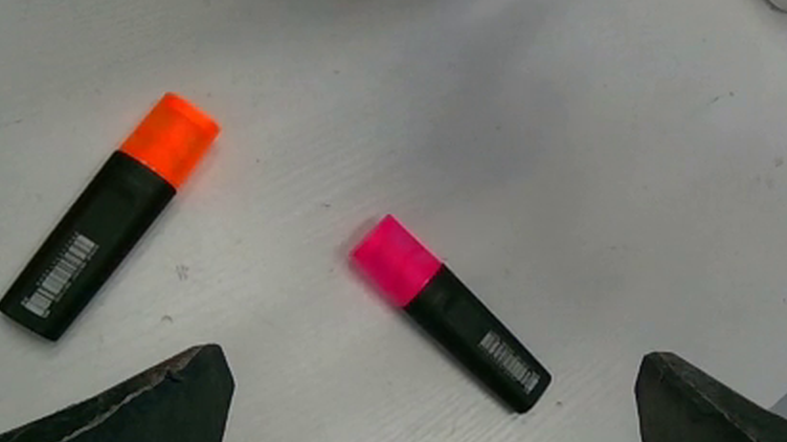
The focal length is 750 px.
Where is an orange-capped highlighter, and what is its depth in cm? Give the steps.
Position in the image: (167, 146)
Opposite edges: (23, 326), (195, 108)
Apparent size = √((195 - 23)² + (326 - 108)²) = 278 px
Actual size ≈ 10.4 cm
Depth = focal length · actual size / apparent size = 750 · 10.4 / 278 = 28.1 cm
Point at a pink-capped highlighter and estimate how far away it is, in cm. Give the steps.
Position in the image: (418, 284)
Opposite edges: (368, 237), (538, 397)
Apparent size = √((538 - 368)² + (397 - 237)²) = 233 px
Actual size ≈ 10.2 cm
Depth = focal length · actual size / apparent size = 750 · 10.2 / 233 = 32.8 cm
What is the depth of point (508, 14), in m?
0.382
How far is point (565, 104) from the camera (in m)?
0.384
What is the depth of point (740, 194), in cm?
41.5
